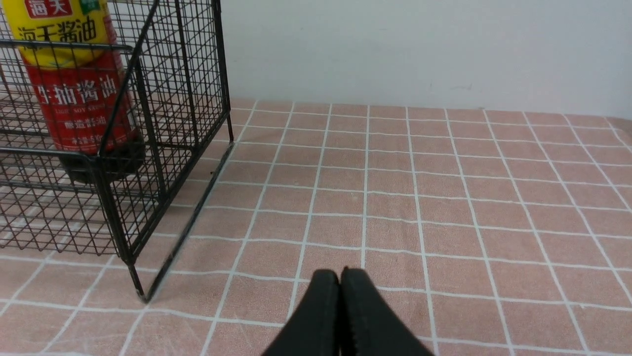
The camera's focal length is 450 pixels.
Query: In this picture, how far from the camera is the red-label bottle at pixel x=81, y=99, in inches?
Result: 11.9 inches
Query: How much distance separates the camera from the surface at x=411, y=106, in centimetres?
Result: 57.0 centimetres
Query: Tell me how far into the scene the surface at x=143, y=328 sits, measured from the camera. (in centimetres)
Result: 27.9 centimetres
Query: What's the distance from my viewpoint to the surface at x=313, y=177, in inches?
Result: 16.7 inches
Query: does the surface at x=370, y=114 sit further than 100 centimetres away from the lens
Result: no
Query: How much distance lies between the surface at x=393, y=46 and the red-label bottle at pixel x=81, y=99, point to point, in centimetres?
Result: 35.4 centimetres
